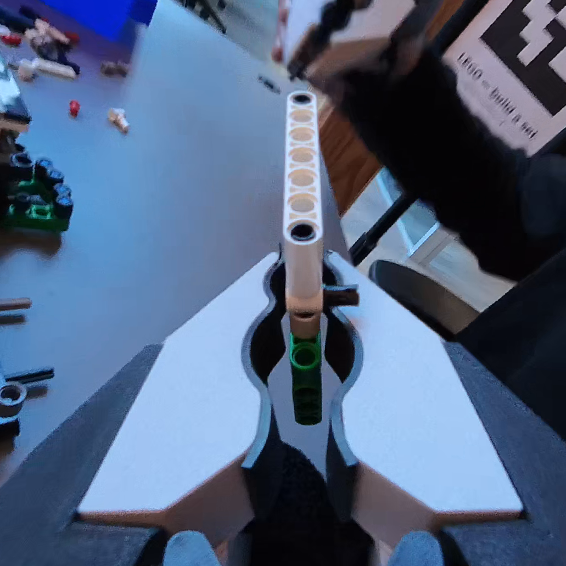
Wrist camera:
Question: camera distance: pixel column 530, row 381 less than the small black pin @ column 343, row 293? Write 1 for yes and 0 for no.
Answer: 0

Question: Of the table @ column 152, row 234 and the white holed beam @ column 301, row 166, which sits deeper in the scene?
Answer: The table

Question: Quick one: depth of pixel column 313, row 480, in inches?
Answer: About 7.4 in

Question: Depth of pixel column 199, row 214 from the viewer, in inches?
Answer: About 11.6 in

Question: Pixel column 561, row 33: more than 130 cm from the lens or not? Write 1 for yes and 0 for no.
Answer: 0

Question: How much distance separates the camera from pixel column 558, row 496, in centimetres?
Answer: About 6.2 cm

